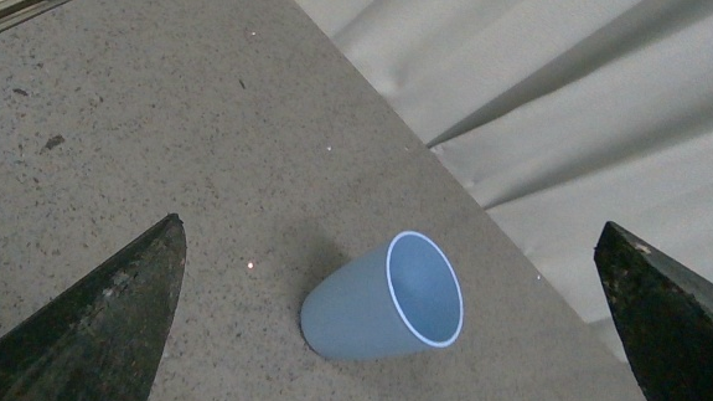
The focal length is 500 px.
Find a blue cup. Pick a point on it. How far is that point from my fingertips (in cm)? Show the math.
Where the fingertips would meet: pixel (392, 235), depth: about 10.2 cm
Blue cup: pixel (383, 301), depth: about 30.8 cm
Ahead = object depth - fingertip depth = 30.8 - 10.2 = 20.6 cm
Right of the fingertips: about 1.5 cm
Down from the fingertips: about 7.8 cm
Total distance = sqrt(ahead^2 + right^2 + down^2) = sqrt(20.6^2 + 1.5^2 + 7.8^2) = 22.1 cm
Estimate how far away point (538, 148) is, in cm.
61.4
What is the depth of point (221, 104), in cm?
42.5
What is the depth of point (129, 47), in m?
0.38
